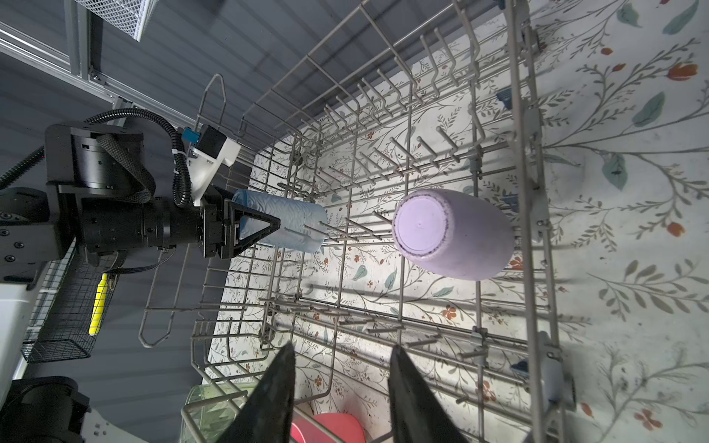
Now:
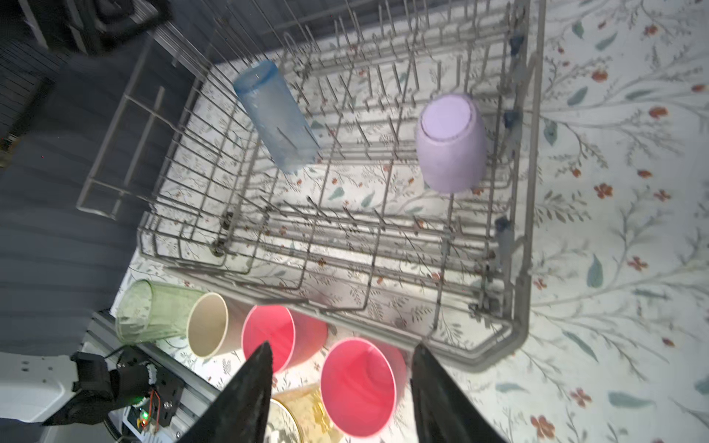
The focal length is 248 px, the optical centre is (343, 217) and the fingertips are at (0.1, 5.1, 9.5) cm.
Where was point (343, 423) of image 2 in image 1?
out of view
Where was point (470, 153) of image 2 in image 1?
[462, 260]
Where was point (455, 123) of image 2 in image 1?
[430, 232]
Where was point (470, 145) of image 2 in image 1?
[456, 255]
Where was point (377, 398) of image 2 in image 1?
out of view
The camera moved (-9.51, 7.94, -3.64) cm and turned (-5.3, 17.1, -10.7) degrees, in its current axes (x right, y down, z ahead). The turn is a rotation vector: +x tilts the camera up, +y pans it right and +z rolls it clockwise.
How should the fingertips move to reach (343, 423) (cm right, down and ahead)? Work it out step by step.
In image 1: out of view, so can't triangulate
Estimated depth ≈ 23.8 cm
Right of the camera ≈ 0.0 cm
Down from the camera ≈ 18.5 cm
Offset = (right, down, depth) - fingertips = (0.0, 18.5, 23.8) - (0.1, 5.1, 9.5) = (-0.1, 13.4, 14.3) cm
If I closed now, would that point be between the fingertips? no
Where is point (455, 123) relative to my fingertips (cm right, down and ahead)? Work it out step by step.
In image 1: (430, 232)
Lens distortion: small
Without the rotation = (430, 232) rotated by (5.3, -17.1, 10.7) degrees = (351, 217)
Disparity in x = 351 - 455 = -104 px
Pixels from centre = 351 - 343 = 8 px
Depth = (focal length × move right - pixels from centre × move ahead) / disparity = (248 × (-9.51) - 8 × (-3.64)) / (-104) = (-2358.48 - (-29.12)) / (-104) = -2329.36 / (-104) = 22.4 cm
Right of the camera ≈ 10.1 cm
Down from the camera ≈ -7.9 cm
Offset = (right, down, depth) - fingertips = (10.1, -7.9, 22.4) - (0.1, 5.1, 9.5) = (10.0, -13.0, 12.9) cm
If I closed now, would that point be between the fingertips? no
